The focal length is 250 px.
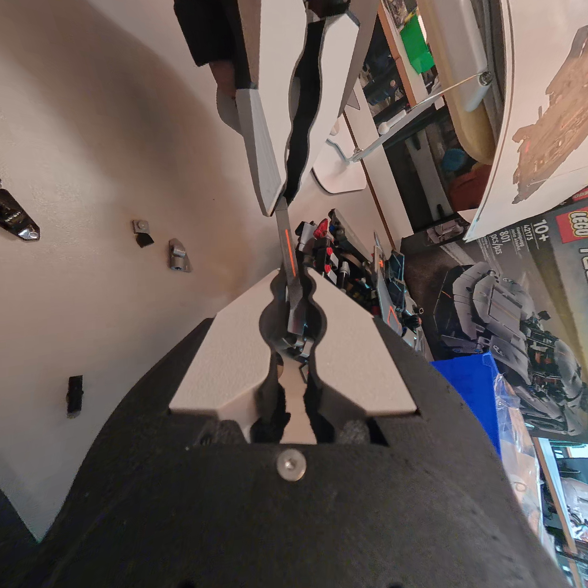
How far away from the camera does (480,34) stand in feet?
0.71

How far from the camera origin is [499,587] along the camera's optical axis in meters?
0.04

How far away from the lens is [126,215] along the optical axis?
0.15 meters

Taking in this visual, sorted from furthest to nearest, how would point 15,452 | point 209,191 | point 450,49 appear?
point 450,49 > point 209,191 > point 15,452

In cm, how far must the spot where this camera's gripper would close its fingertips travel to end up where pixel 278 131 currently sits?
7.3

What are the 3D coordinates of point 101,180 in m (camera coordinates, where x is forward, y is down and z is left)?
(0.144, -0.066, 0.113)

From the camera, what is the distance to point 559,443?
2.42 m

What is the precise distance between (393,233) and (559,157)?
0.812ft

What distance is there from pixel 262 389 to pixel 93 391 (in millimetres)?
106

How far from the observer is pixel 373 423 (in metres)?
0.06

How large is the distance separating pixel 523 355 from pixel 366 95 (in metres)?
2.01

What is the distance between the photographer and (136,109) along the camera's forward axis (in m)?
0.17

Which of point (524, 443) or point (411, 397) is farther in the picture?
point (524, 443)

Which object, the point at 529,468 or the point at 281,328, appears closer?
the point at 281,328

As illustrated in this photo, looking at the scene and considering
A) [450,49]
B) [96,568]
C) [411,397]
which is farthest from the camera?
[450,49]

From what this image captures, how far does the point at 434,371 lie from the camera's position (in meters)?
0.07

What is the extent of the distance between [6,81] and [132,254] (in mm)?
98

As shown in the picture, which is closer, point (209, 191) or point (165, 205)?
point (165, 205)

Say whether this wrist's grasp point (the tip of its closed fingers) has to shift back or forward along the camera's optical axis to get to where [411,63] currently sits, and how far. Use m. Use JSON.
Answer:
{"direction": "forward", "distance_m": 1.385}

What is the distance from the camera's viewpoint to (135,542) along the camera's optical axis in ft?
0.13

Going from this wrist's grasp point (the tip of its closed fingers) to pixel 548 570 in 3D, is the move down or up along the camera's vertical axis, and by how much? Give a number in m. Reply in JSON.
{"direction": "down", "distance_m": 0.060}

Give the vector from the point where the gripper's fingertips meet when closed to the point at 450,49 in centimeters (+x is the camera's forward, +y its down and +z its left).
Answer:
(7.7, -21.2, -14.5)

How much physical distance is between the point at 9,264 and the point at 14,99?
0.09 metres

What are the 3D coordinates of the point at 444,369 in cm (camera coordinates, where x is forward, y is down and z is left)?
(41.1, 12.5, -25.1)

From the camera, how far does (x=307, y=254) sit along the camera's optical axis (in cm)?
21.2

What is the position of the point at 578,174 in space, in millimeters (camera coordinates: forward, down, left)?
(280, -136, -324)

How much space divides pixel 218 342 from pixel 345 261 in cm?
15.5
